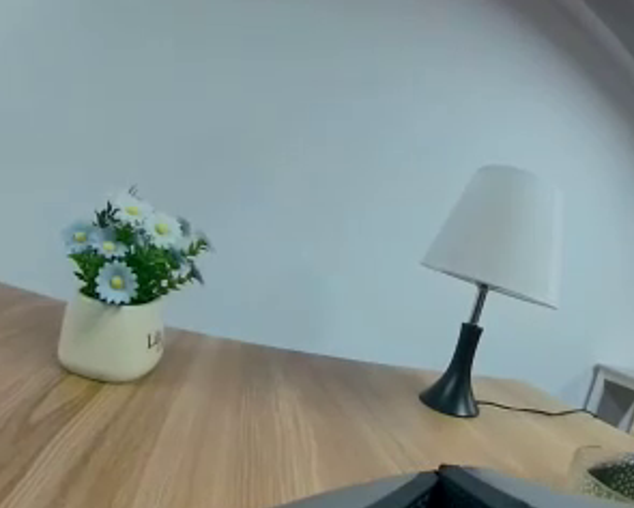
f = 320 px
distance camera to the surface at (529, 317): 121.4 cm
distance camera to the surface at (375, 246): 112.6 cm
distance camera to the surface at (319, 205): 110.0 cm
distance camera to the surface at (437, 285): 115.5 cm
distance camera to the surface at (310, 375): 47.0 cm
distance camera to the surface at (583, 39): 115.2 cm
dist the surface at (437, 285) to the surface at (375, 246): 28.6 cm
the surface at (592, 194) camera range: 121.7 cm
